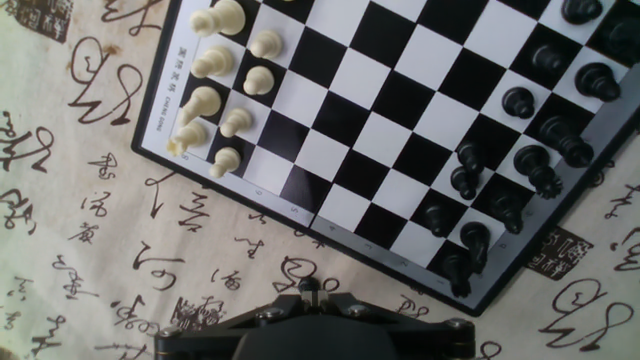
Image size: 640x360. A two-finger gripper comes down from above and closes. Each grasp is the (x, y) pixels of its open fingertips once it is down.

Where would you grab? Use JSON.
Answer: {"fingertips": [[474, 183], [534, 226]]}

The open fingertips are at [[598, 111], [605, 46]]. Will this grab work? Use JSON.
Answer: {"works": true}

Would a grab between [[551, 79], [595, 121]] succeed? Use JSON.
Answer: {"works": false, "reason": "blocked"}

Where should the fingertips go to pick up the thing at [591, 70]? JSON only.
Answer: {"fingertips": [[569, 55], [617, 102]]}

